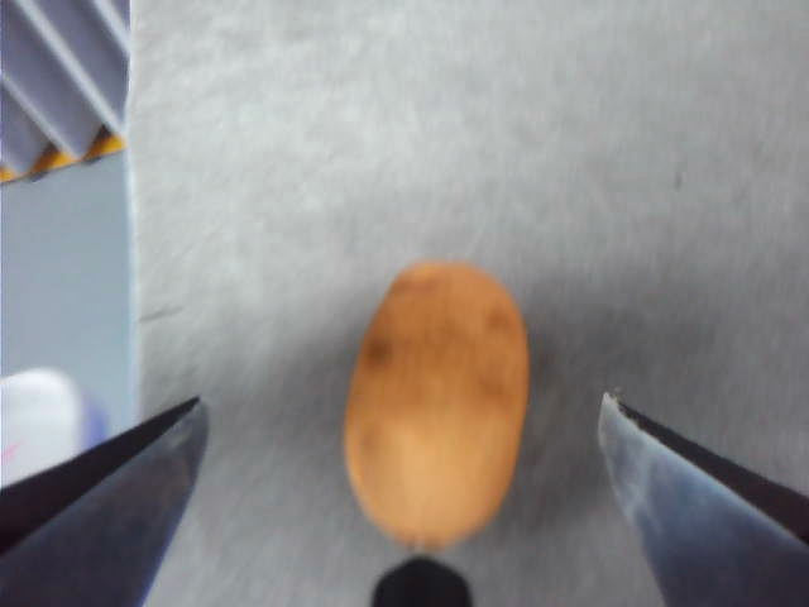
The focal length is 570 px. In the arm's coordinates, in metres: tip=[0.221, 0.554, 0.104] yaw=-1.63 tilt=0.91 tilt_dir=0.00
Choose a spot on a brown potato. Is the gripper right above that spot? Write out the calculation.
Brown potato: at (439, 385)
Where the gripper would land: (421, 448)
Gap right in the picture ~ 0.006 m
Gap up in the picture ~ 0.018 m
Picture right, in the arm's axes = (cos(yaw), sin(yaw)) = (cos(-1.63), sin(-1.63)) = (-0.059, -0.998)
Picture up, in the arm's axes = (-sin(yaw), cos(yaw)) = (0.998, -0.059)
Move = gap right * picture right + gap up * picture up = 0.006 * (-0.059, -0.998) + 0.018 * (0.998, -0.059) = (0.018, -0.007) m
New position = tip + move = (0.221, 0.554) + (0.018, -0.007) = (0.239, 0.547) m
Distance to move = sqrt(0.018**2 + (-0.007)**2) = 0.019 m
Lined up (within 0.02 m)? 0.019 < 0.02, so yes
